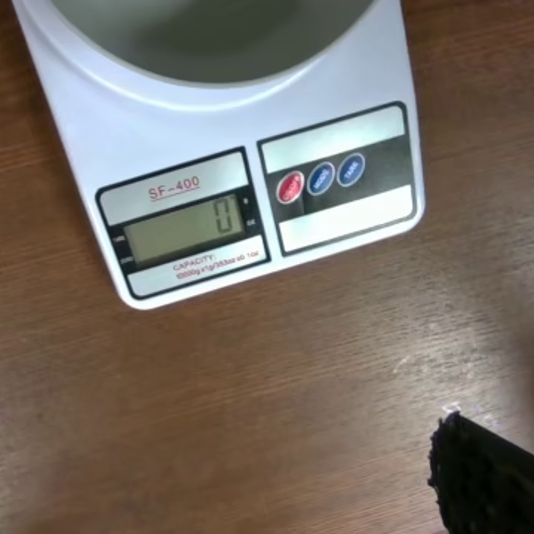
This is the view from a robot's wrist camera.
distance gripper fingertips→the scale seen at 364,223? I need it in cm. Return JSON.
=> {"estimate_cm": 16.2}
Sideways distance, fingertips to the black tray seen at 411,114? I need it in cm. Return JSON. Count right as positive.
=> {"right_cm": null}
